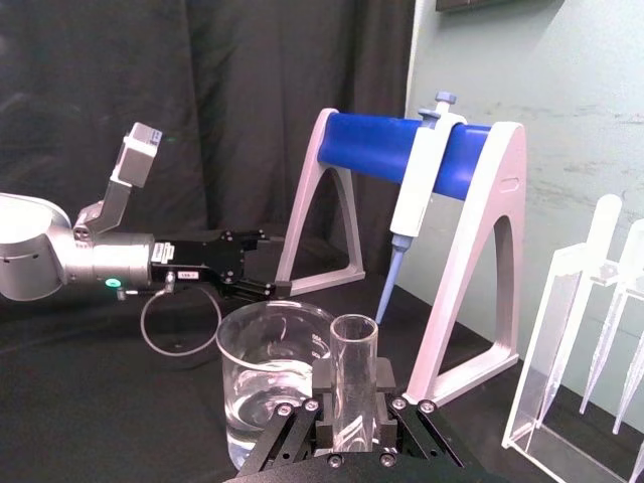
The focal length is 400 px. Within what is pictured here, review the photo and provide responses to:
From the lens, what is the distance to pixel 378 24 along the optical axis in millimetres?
882

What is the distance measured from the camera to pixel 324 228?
1066 millimetres

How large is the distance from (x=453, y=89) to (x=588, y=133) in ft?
0.997

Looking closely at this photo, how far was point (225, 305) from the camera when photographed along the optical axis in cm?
55.5

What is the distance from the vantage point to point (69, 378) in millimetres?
418

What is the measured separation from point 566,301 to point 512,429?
5.21 inches

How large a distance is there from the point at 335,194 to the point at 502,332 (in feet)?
2.114

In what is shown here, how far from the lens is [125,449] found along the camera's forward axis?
1.125 feet

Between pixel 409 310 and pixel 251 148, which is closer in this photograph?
pixel 409 310

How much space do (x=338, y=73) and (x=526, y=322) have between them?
673 mm

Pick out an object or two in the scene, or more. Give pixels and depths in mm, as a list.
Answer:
- test tube [352, 377]: 134 mm

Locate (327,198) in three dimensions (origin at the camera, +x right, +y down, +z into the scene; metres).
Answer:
(0.016, -0.113, 1.030)

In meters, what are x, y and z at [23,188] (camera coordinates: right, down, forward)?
(-0.546, -0.098, 0.720)

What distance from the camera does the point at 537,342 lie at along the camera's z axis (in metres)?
0.321

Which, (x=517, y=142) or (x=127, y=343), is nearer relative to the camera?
(x=517, y=142)

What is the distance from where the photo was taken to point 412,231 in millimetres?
387

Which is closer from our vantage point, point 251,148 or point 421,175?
point 421,175

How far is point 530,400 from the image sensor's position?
0.349 metres
